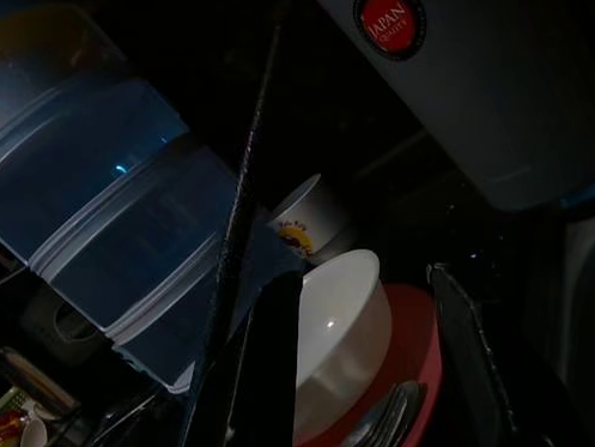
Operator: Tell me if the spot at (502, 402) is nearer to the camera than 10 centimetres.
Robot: yes
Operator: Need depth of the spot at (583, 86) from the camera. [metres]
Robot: ~0.271 metres
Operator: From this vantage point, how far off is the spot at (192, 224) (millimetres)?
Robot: ~520 millimetres
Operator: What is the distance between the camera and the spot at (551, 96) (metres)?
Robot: ~0.270 metres
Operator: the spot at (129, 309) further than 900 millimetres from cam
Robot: no
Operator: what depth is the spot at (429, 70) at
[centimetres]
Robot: ~28.5 centimetres
